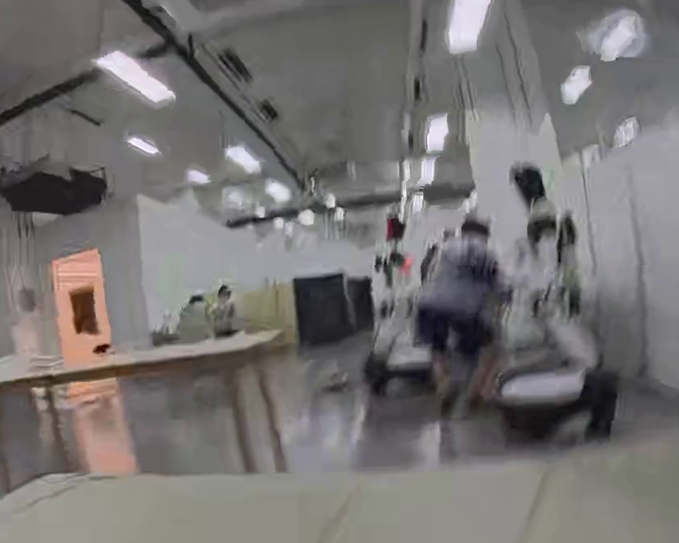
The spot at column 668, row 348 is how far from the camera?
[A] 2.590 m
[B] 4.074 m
A
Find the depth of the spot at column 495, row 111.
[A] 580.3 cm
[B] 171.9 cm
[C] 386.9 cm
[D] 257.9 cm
A
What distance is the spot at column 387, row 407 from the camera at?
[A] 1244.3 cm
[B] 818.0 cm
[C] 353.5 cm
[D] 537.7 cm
C
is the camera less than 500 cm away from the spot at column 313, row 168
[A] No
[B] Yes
A
